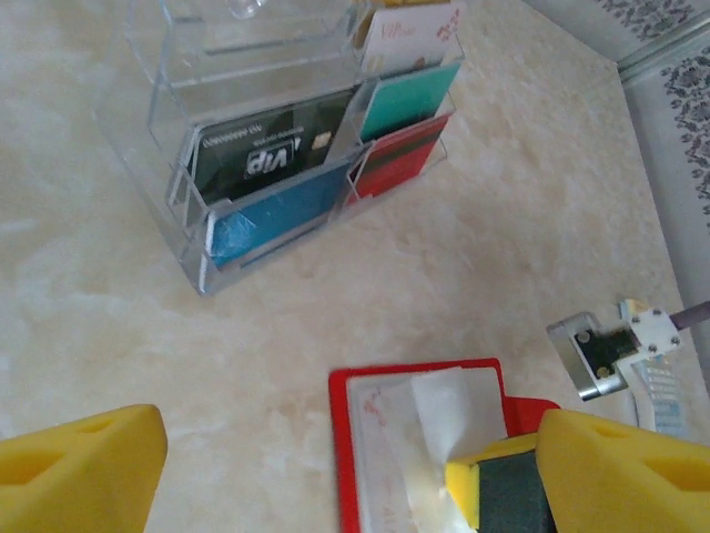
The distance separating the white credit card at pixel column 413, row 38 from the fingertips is 0.217 m.
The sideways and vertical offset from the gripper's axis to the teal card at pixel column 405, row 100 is 0.031 m to the right and 0.049 m up.
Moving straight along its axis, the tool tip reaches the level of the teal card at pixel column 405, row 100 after 0.202 m.
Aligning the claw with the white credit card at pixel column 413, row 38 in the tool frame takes 0.033 m to the right and 0.082 m up.
